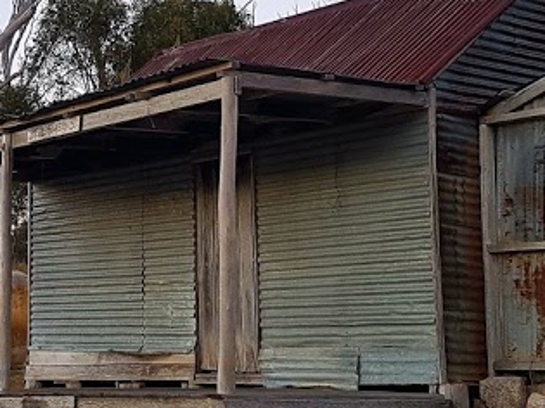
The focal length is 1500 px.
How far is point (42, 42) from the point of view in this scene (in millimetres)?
32690

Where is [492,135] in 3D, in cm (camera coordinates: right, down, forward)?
(177, -55, 1222)

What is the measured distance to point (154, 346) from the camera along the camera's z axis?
48.6 feet

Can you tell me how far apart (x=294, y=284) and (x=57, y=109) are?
2566 mm

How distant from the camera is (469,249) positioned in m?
12.2

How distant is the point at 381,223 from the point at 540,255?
1332 mm

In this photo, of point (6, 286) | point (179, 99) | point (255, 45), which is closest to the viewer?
point (179, 99)

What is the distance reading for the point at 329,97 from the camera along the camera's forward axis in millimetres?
11425

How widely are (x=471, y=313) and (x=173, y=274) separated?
11.6 feet

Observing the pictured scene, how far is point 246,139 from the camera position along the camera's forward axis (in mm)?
13612

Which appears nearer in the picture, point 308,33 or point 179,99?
point 179,99

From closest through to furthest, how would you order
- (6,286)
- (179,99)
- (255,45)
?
(179,99), (6,286), (255,45)

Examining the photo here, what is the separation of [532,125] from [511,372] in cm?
196

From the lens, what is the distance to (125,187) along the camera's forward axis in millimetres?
15210

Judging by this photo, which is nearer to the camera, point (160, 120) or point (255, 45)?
point (160, 120)

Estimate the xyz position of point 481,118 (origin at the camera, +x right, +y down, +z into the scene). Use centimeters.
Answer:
(169, -70, 1228)

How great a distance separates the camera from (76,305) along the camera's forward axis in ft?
51.7

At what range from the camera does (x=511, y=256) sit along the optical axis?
39.4 feet

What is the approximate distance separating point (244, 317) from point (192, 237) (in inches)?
44.4

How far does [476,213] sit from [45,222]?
5.84 meters

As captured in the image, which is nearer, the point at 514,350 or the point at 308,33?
the point at 514,350

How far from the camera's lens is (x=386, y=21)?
1394 centimetres

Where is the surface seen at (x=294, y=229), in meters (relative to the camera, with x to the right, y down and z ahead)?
(0.19, 0.22, 13.18)
